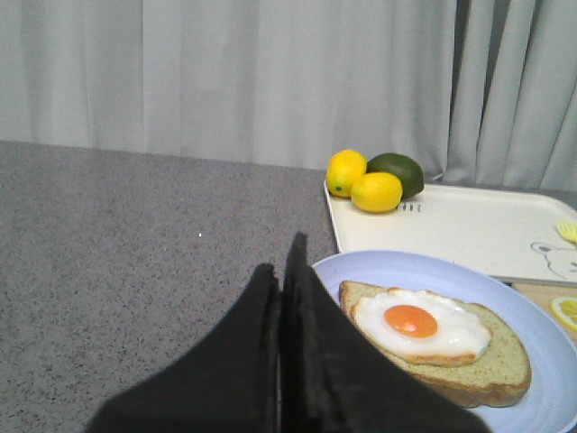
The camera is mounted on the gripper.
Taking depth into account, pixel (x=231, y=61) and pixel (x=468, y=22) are 14.7 inches apart.
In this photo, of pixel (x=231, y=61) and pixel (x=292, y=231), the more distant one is pixel (x=231, y=61).
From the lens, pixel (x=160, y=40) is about 27.2 inches away.
